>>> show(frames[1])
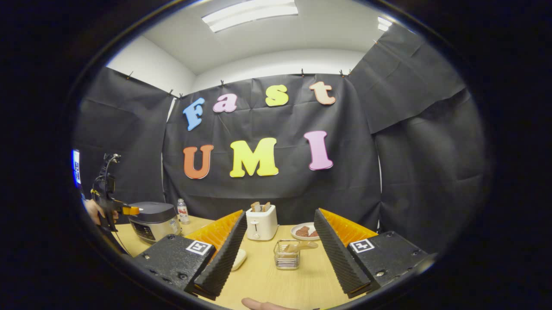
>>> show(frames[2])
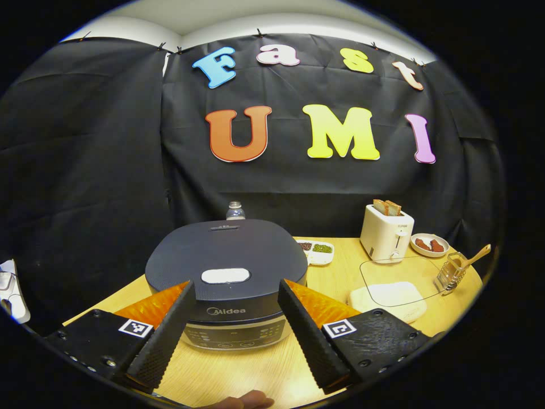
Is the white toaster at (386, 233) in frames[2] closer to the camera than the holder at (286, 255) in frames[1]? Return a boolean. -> false
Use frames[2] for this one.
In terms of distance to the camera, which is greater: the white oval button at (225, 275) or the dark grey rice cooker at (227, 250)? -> the dark grey rice cooker
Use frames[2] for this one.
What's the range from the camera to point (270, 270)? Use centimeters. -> 19 cm
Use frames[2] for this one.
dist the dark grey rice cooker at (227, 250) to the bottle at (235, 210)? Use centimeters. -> 30 cm
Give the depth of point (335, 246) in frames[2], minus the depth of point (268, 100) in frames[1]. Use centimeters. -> -48 cm
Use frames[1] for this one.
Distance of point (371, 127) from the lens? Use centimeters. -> 86 cm
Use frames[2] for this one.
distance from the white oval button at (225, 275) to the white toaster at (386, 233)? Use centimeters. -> 44 cm
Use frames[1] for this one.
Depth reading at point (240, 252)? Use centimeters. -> 40 cm
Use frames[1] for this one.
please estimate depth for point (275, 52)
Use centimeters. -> 147 cm
